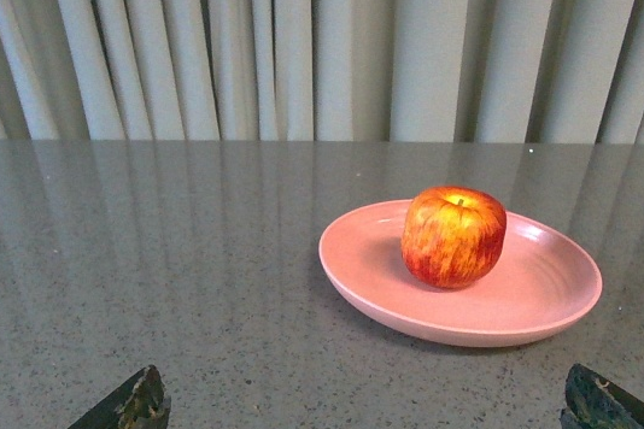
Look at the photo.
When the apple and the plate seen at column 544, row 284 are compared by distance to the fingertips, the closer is the apple.
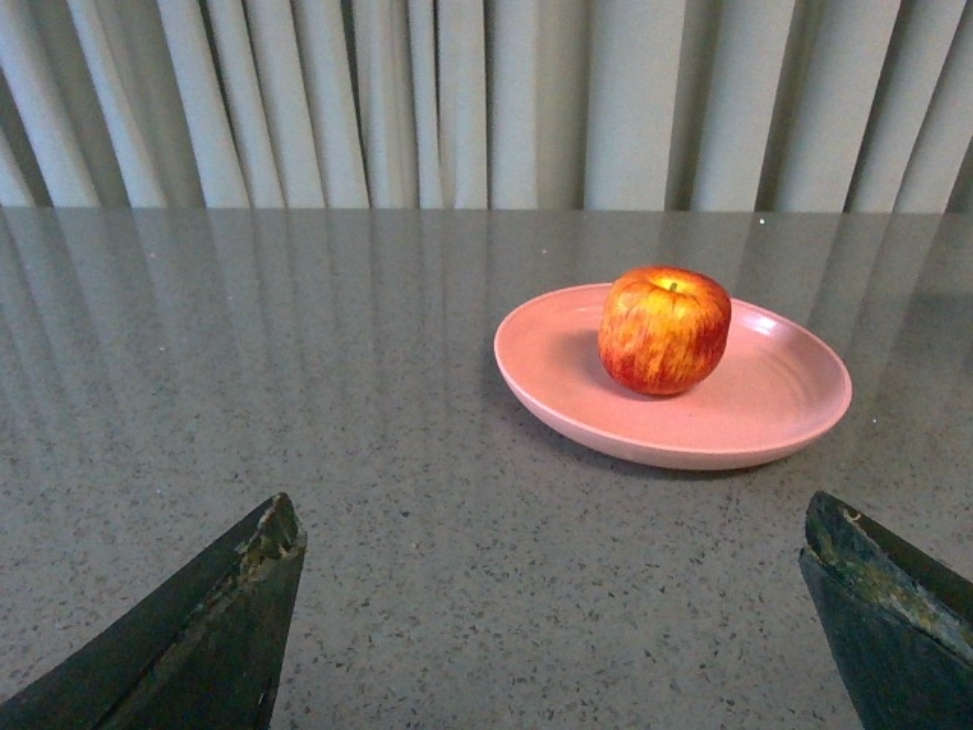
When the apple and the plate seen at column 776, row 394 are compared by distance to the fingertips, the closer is the apple.
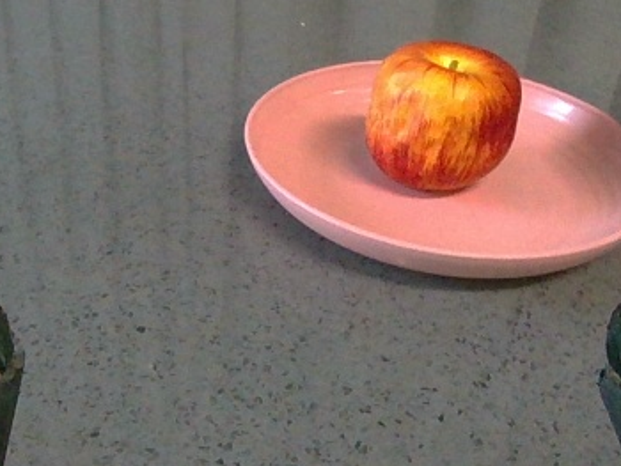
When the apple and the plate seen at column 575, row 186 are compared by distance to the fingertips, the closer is the apple.
